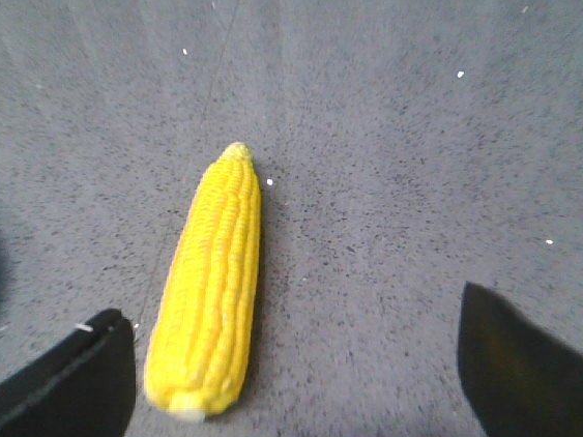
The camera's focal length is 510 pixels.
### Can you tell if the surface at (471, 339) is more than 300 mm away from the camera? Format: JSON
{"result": false}

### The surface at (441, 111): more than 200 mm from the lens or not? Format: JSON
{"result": true}

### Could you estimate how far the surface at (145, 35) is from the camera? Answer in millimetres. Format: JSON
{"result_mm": 491}

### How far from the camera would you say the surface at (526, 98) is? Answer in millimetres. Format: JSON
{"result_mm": 415}

